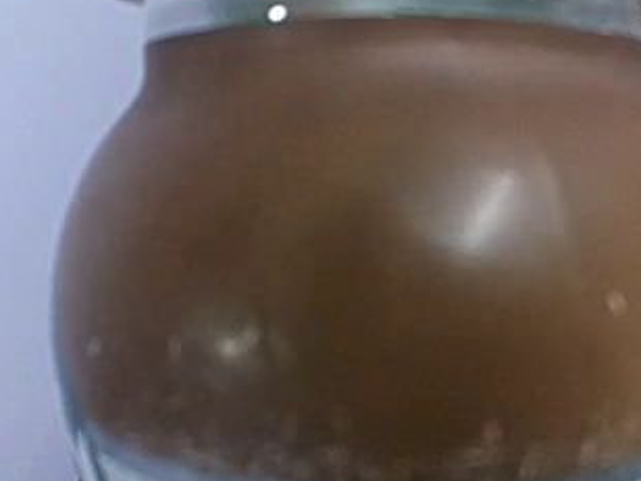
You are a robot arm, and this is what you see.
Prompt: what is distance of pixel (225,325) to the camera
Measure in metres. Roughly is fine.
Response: ~0.05 metres

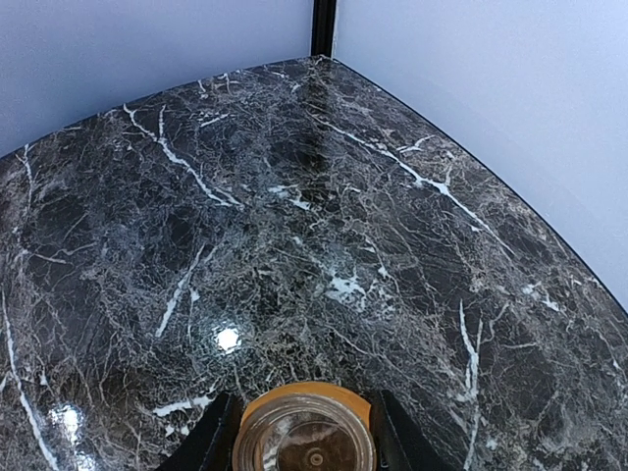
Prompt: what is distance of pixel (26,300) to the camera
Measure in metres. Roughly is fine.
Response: ~0.22 metres

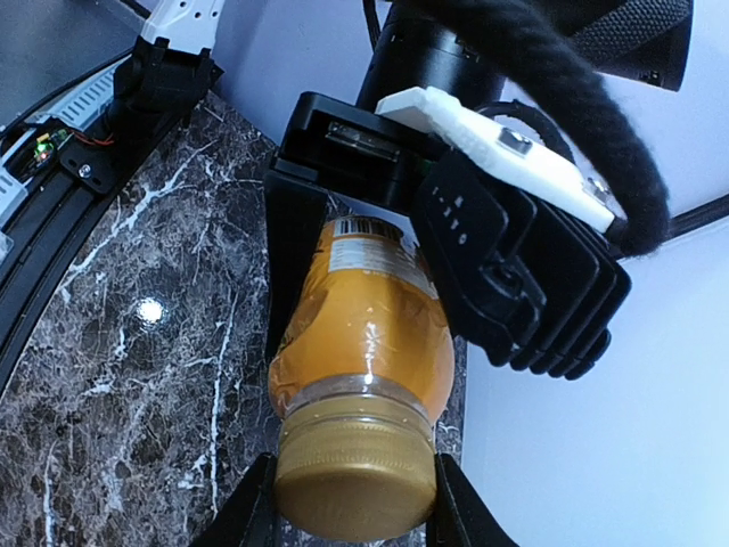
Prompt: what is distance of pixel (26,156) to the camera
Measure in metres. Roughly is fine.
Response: ~0.29 metres

